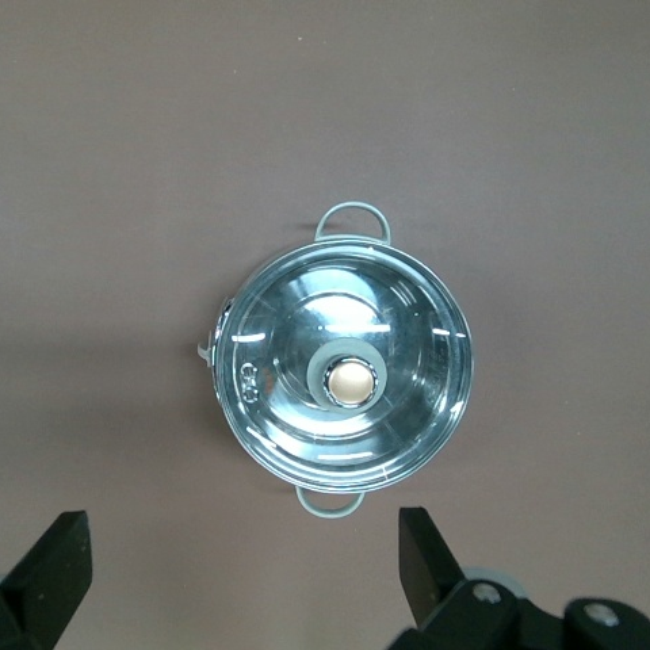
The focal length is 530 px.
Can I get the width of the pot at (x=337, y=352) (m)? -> roughly 0.246 meters
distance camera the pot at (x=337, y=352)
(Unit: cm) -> roughly 45.3 centimeters
